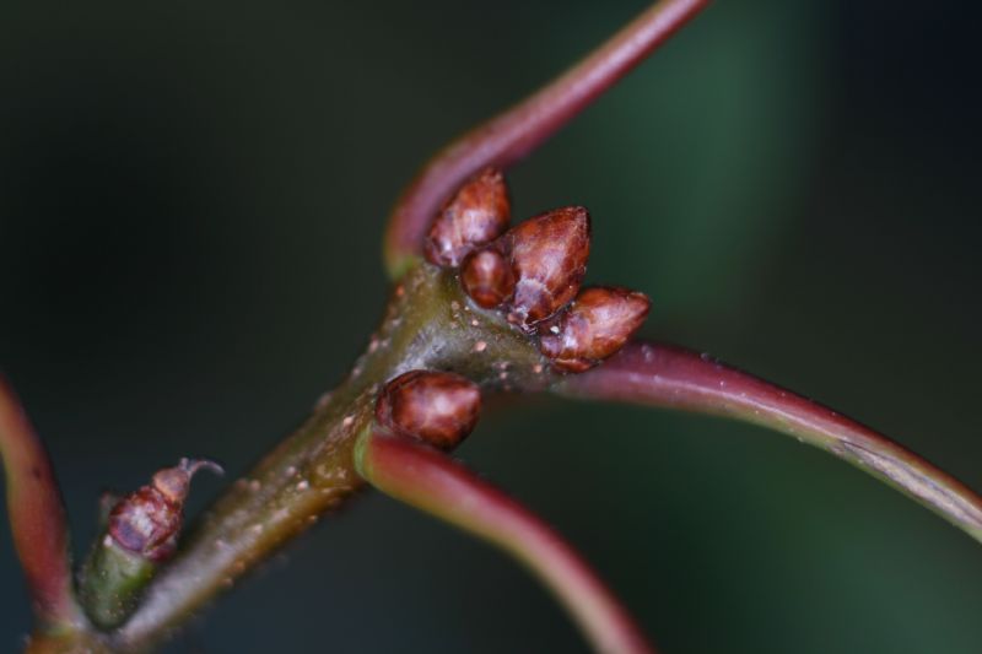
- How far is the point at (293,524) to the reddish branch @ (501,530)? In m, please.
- A string stretched from the point at (293,524) to the reddish branch @ (501,530) would measure 0.017 m.
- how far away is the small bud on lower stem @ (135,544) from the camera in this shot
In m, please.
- The small bud on lower stem @ (135,544) lies at roughly 0.067 m from the camera.
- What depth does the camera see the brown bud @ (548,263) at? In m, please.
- Relative to the camera, the brown bud @ (548,263) sits at a depth of 0.067 m.
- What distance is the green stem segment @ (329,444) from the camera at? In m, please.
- The camera is separated from the green stem segment @ (329,444) by 0.067 m.
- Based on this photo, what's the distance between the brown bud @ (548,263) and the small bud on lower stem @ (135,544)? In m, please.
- The segment joining the brown bud @ (548,263) and the small bud on lower stem @ (135,544) has a length of 0.019 m.
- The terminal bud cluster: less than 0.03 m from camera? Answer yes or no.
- no
